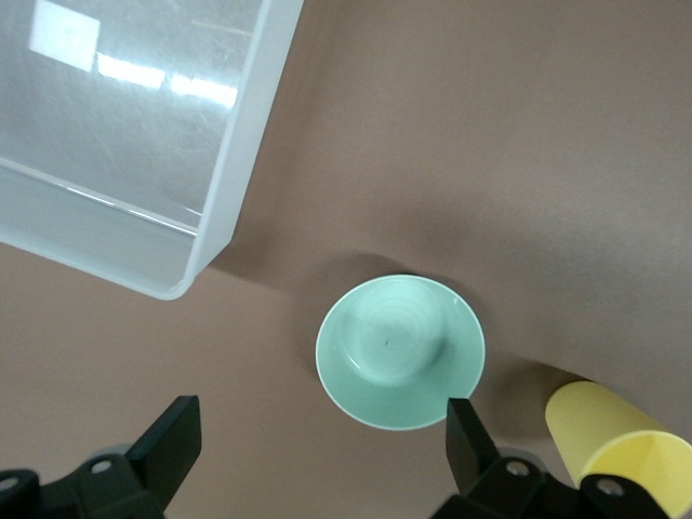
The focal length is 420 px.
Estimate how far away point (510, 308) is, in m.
0.33
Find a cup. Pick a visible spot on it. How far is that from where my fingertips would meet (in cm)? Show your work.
Where the fingertips would meet: at (323, 422), depth ≈ 16.4 cm
Cup: at (400, 348), depth ≈ 34.4 cm
Forward = object depth - fingertip depth = 34.4 - 16.4 = 18.0 cm
Right of the fingertips ≈ 5.2 cm
Down from the fingertips ≈ 0.7 cm
Straight-line distance = √(forward² + right² + down²) = √(18.0² + 5.2² + 0.7²) = 18.7 cm
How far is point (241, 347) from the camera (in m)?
0.35
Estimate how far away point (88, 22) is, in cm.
29.3
